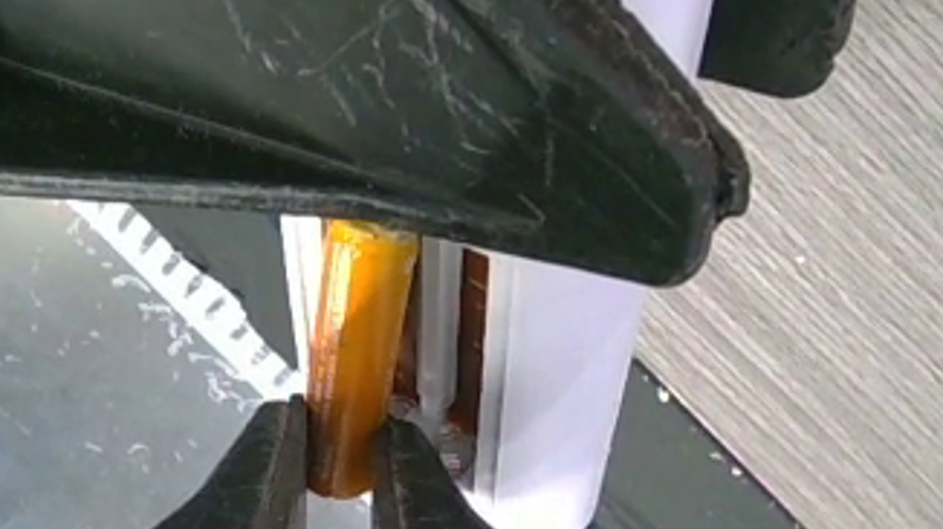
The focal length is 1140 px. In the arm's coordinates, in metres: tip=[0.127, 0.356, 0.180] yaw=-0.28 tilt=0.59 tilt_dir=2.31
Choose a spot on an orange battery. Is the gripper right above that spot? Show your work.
Orange battery: at (365, 258)
Where the gripper would land: (338, 425)
Error right in the picture ≈ 0.008 m
Error up in the picture ≈ 0.031 m
Picture right, in the arm's axes = (cos(yaw), sin(yaw)) = (cos(-0.28), sin(-0.28)) = (0.961, -0.276)
Picture up, in the arm's axes = (-sin(yaw), cos(yaw)) = (0.276, 0.961)
Move = error right × picture right + error up × picture up = 0.008 × (0.961, -0.276) + 0.031 × (0.276, 0.961) = (0.016, 0.028) m
New position = tip + move = (0.127, 0.356) + (0.016, 0.028) = (0.143, 0.384) m
Distance to move = √(0.016² + 0.028²) = 0.032 m
Lined up (within 0.02 m)? 0.032 ≥ 0.02, so no
